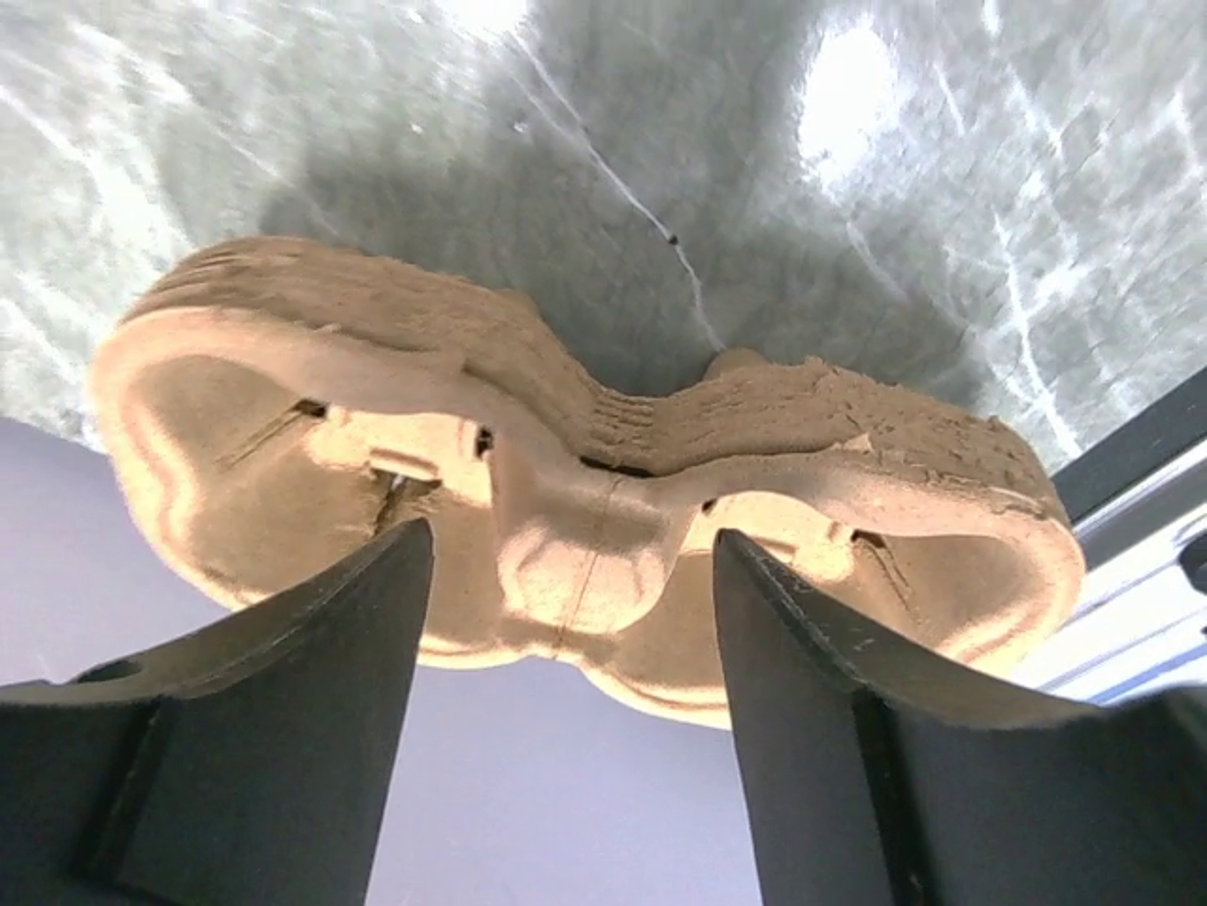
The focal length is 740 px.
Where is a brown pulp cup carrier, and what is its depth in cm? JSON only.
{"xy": [287, 376], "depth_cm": 13.6}
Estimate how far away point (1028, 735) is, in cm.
4.3
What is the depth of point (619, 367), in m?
0.211
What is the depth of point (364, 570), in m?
0.115
